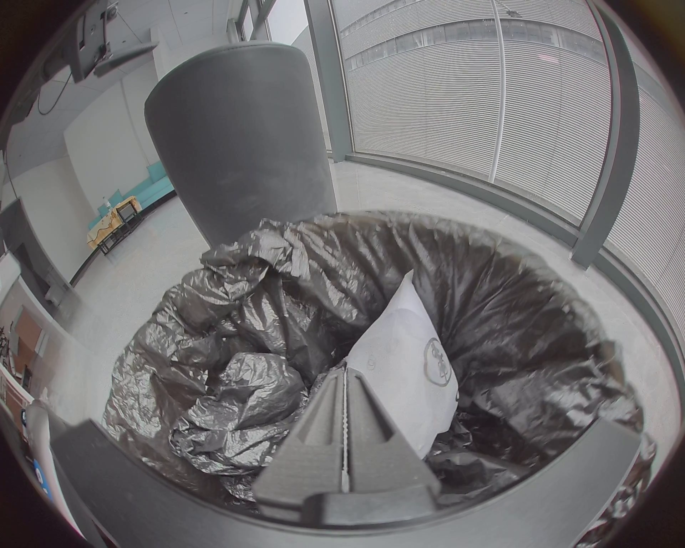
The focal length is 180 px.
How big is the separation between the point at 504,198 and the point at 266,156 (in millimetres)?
779

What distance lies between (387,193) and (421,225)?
0.717 meters

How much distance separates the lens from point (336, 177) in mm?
992

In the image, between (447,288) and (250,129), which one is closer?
(447,288)

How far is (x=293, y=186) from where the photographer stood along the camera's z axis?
0.277 m

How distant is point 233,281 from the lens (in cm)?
10.4

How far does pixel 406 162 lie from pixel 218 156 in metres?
1.001

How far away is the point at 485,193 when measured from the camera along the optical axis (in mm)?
581

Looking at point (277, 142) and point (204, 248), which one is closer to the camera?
point (277, 142)

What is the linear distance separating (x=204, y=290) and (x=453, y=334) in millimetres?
162

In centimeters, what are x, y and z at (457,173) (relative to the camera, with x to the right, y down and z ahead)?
(53.2, -47.0, 70.8)

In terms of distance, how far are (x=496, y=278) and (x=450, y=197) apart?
0.732 metres

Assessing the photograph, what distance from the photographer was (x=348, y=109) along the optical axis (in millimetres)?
1033

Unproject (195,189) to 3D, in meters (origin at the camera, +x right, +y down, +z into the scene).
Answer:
(-0.232, -0.132, 0.226)

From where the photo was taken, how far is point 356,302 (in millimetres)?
122

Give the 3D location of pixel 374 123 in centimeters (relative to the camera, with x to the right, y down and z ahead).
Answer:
(19.8, -94.6, 94.9)

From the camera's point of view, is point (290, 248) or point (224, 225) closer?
point (290, 248)

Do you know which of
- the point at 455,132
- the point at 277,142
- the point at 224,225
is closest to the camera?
the point at 277,142

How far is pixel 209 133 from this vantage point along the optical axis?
171mm

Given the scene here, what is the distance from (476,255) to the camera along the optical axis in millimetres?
80

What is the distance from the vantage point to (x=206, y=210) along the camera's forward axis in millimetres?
254

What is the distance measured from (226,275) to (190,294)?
0.027 meters

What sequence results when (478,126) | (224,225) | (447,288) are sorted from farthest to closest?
(478,126) > (224,225) > (447,288)
